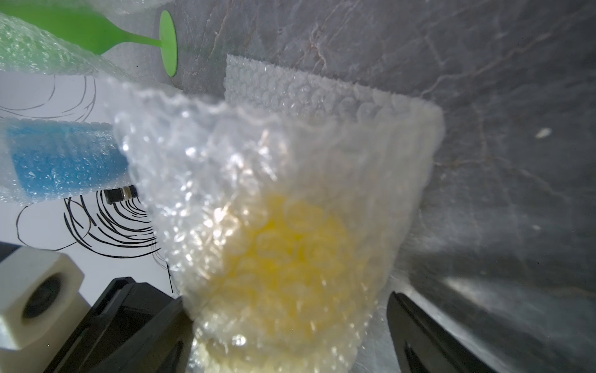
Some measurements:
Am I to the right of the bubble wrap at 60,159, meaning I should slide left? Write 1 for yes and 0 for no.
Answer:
1
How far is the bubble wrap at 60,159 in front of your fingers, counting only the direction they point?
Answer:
approximately 15.3 cm
